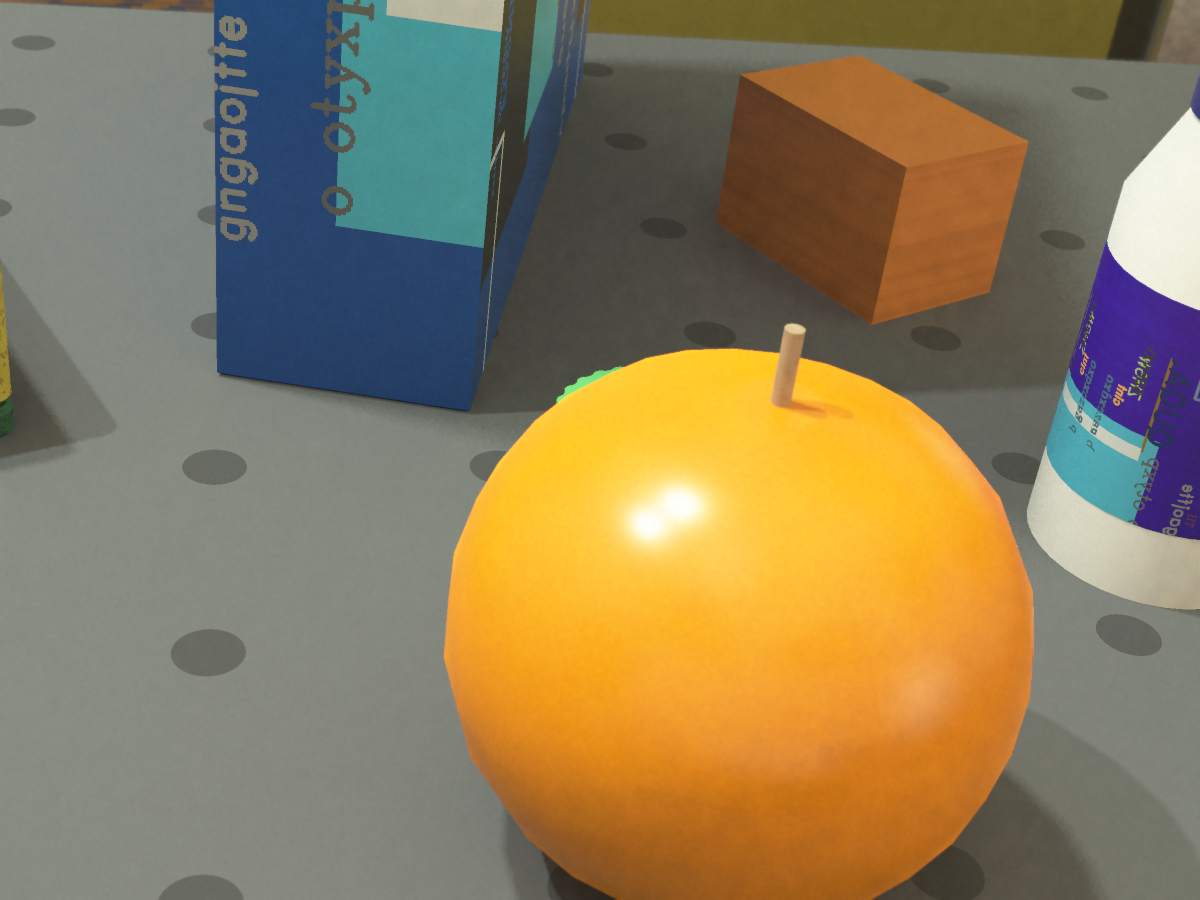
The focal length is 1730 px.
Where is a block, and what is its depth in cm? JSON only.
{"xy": [868, 185], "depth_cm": 37.4}
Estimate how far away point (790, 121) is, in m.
0.389
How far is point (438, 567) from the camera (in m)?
0.292
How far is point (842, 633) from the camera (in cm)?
19.2
